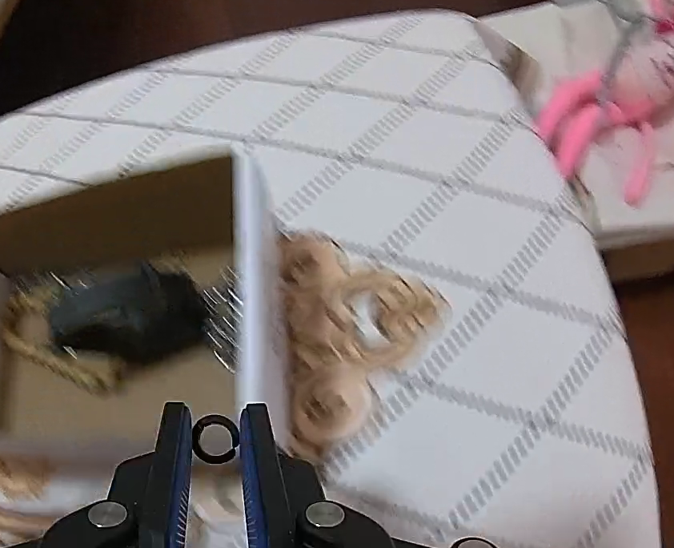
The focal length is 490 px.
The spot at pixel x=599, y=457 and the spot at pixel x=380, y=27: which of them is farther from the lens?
spot at pixel x=380, y=27

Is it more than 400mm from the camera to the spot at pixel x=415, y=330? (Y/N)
N

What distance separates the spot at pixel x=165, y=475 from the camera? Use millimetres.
82

